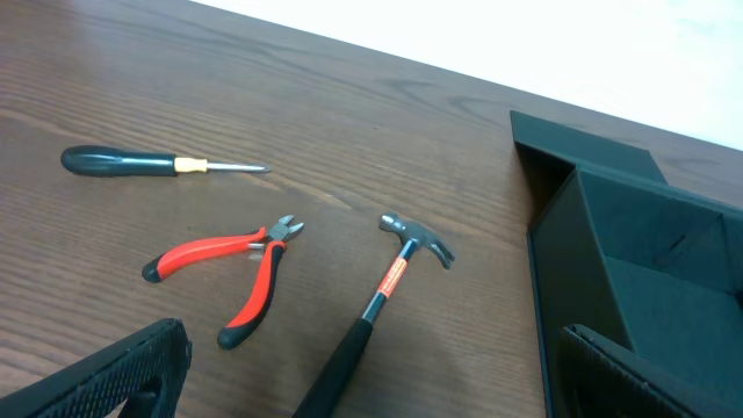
<question>The arm nudges the screwdriver at (x=88, y=160) directly toward the red-handled pliers at (x=200, y=250). In which image direction does the screwdriver at (x=88, y=160) move, left or right?</question>
<answer>right</answer>
<question>If the hammer at (x=416, y=237) should be pushed away from the red-handled pliers at (x=200, y=250), do the fingers go on its right or left side in the camera image?</question>
<answer>left</answer>
<question>If the image is given a quarter turn clockwise, would the screwdriver at (x=88, y=160) end up below or above the hammer at (x=416, y=237)?</question>
<answer>above</answer>
